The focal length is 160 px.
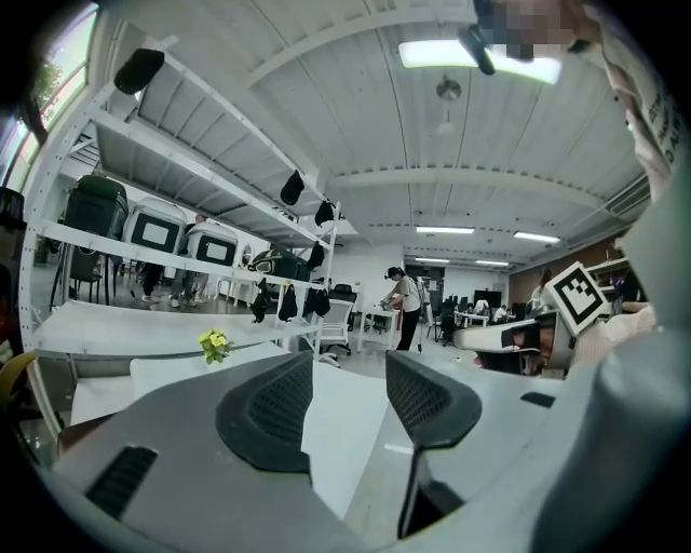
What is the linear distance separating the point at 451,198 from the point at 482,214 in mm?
939

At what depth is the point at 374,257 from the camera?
509.4 centimetres

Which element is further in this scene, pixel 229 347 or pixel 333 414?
pixel 229 347

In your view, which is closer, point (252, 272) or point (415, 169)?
point (252, 272)

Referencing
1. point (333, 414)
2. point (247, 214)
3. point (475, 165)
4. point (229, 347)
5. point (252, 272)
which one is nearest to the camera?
point (333, 414)

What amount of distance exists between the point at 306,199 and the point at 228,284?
390.3 cm

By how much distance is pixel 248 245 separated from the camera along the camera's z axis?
389.1 centimetres

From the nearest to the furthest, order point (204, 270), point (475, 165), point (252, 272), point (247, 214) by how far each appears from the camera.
point (204, 270), point (252, 272), point (247, 214), point (475, 165)

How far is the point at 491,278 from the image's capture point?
15.263 feet

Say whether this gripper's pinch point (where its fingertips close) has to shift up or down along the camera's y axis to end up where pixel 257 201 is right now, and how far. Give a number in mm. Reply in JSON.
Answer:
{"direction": "up", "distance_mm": 490}

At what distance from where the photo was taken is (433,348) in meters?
3.124

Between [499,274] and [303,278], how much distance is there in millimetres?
6512

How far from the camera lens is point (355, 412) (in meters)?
0.406

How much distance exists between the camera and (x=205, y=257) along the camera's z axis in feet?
2.409

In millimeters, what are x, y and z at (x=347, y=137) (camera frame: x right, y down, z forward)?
(-14, -1778, 1749)

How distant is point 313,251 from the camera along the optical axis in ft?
4.583

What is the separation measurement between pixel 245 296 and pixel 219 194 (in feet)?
11.636

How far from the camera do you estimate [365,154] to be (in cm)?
201.5

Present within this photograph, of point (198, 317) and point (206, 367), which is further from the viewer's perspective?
point (198, 317)

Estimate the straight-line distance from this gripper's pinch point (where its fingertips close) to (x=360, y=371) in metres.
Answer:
2.163

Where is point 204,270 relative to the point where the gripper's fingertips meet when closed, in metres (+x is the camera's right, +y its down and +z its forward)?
(-0.680, -0.072, 0.509)

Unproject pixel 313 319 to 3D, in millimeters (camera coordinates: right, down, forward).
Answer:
(-391, 505, 1785)

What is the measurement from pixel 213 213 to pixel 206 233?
0.538 meters

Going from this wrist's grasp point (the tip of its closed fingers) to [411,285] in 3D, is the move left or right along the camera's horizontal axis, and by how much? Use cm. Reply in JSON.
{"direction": "right", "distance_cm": 100.2}

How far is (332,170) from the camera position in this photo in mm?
2416

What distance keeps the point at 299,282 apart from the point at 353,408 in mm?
1027

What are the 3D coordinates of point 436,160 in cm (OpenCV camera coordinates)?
(122.9, -159.0, 182.8)
